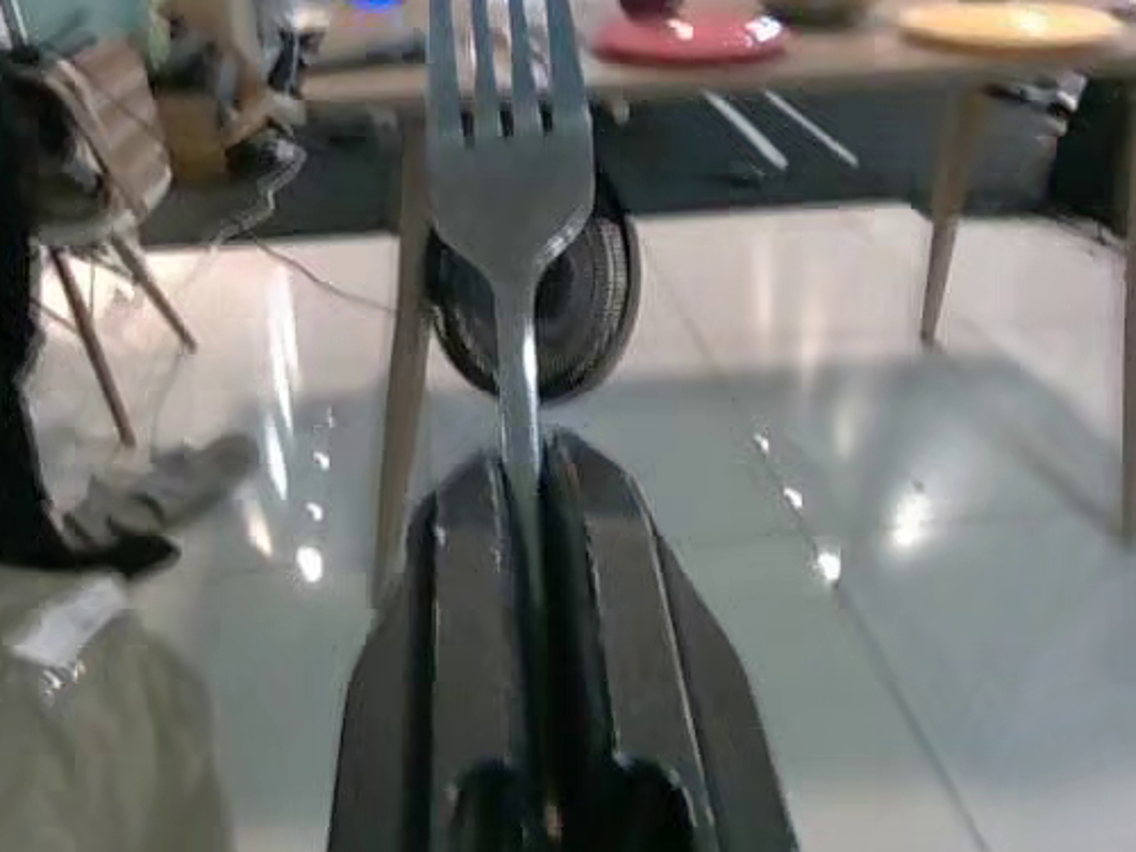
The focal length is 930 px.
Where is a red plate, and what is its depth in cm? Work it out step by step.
Pixel: (689, 37)
Endpoints: (596, 38), (784, 38)
Span in pixels = 784 - 596 = 188 px
True span ≈ 19.1 cm
Distance from the camera = focal length · true span / span in pixels = 930 · 19.1 / 188 = 94.5 cm
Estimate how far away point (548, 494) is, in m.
0.094
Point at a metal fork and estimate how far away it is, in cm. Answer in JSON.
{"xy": [512, 178], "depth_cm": 12.8}
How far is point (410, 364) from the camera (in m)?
1.086
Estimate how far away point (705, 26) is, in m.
1.018
